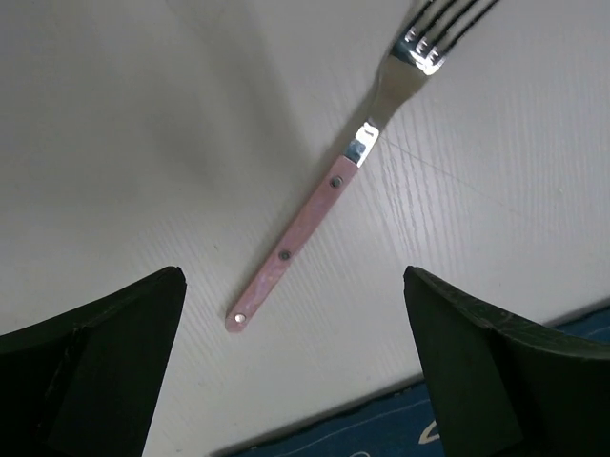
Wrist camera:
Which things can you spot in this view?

I can see a fork, a pale surface, dark blue material with light markings, and two black gripper fingers.

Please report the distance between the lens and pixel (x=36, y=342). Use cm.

7.6 centimeters

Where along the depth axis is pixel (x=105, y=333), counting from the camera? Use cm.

9.3 centimeters

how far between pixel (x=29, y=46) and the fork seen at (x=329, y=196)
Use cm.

14.1 centimeters

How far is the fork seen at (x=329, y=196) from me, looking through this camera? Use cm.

18.8 centimeters

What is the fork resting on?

The fork is lying on a pale, greyish-white flat surface.

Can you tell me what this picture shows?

A fork with a pinkish handle lies on a pale surface, seen from above between two dark gripper fingers, with some dark blue material at the lower edge.

